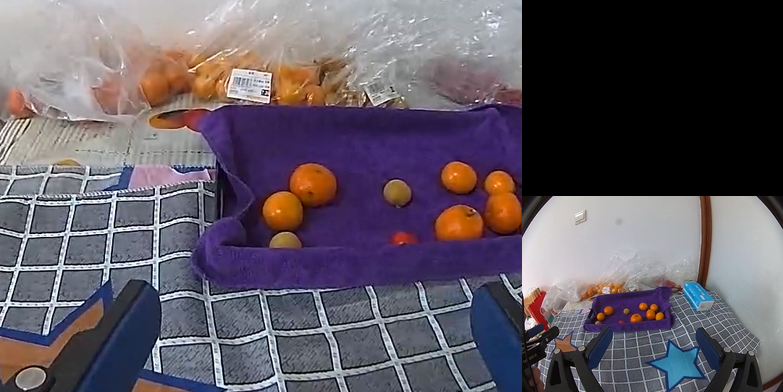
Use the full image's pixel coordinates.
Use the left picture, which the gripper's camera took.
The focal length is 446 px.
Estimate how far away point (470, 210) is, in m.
0.37
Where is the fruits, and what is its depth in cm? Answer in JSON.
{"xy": [313, 184], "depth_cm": 39.1}
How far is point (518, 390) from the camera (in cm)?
8.0
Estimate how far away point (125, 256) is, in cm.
33.9
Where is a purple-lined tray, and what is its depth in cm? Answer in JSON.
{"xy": [382, 268], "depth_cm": 33.8}
